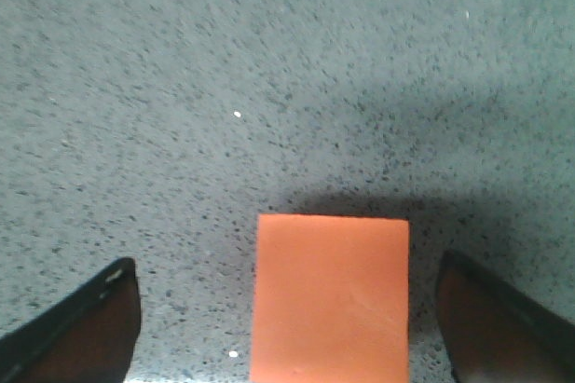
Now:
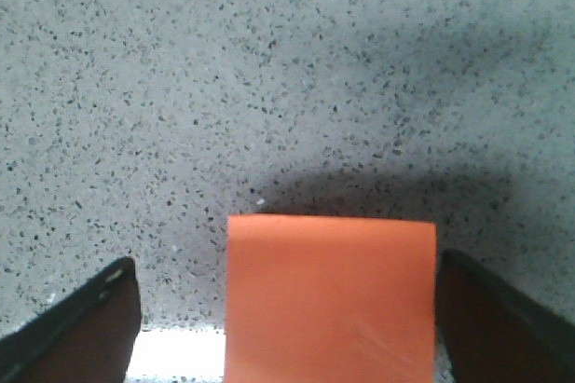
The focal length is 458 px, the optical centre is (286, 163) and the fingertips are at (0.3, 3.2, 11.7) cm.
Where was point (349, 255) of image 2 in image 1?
[346, 243]
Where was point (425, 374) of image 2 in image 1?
[402, 329]
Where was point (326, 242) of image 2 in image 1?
[330, 234]
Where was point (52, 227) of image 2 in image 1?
[110, 236]
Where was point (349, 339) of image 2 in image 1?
[346, 304]
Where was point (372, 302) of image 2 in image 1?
[362, 276]
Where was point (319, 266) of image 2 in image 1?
[324, 251]
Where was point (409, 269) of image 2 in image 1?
[390, 252]
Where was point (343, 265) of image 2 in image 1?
[342, 250]
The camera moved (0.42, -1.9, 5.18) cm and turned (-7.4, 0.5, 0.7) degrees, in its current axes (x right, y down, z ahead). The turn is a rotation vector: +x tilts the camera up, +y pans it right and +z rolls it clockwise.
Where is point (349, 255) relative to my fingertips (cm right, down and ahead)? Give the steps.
Match in image 1: (346, 243)
Lens distortion: small
Corrected for the turn = (346, 243) rotated by (7.4, -0.5, -0.7) degrees = (342, 182)
Shift in y = 182 - 255 = -73 px
Pixels from centre = 182 - 163 = 19 px
Depth = (focal length · move down - pixels from centre · move ahead) / shift = (458 · (-1.9) - 19 · 5.18) / (-73) = (-870.2 - 98.42) / (-73) = -968.62 / (-73) = 13.3 cm
Right of the camera = (x - centre x) · depth / focal length = (349 - 286) · 13.3 / 458 = 1.8 cm
Down from the camera = (y - centre y) · depth / focal length = (255 - 163) · 13.3 / 458 = 2.7 cm
Offset = (right, down, depth) - fingertips = (1.8, 2.7, 13.3) - (0.3, 3.2, 11.7) = (1.5, -0.5, 1.6) cm
If I closed now, would that point be between the fingertips? no
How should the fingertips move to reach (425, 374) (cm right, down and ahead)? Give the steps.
Match in image 1: (402, 329)
Lens distortion: small
Corrected for the turn = (402, 329) rotated by (7.4, -0.5, -0.7) degrees = (395, 263)
Shift in y = 263 - 374 = -111 px
Pixels from centre = 263 - 163 = 100 px
Depth = (focal length · move down - pixels from centre · move ahead) / shift = (458 · (-1.9) - 100 · 5.18) / (-111) = (-870.2 - 518) / (-111) = -1388.2 / (-111) = 12.5 cm
Right of the camera = (x - centre x) · depth / focal length = (425 - 286) · 12.5 / 458 = 3.8 cm
Down from the camera = (y - centre y) · depth / focal length = (374 - 163) · 12.5 / 458 = 5.8 cm
Offset = (right, down, depth) - fingertips = (3.8, 5.8, 12.5) - (0.3, 3.2, 11.7) = (3.5, 2.6, 0.8) cm
If I closed now, would that point be between the fingertips? no
